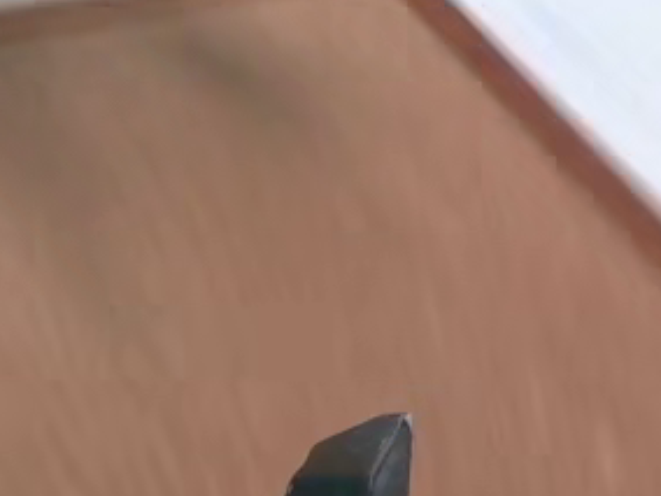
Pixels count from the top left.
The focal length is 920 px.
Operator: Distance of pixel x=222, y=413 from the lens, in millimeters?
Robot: 244 mm
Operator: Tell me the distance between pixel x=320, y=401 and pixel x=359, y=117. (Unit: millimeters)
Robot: 123 mm
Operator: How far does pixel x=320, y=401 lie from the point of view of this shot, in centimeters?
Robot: 24.7 cm
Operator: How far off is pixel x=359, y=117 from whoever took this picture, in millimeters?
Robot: 333 mm
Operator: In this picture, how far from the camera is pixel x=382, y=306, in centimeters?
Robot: 27.1 cm
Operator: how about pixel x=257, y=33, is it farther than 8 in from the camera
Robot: yes
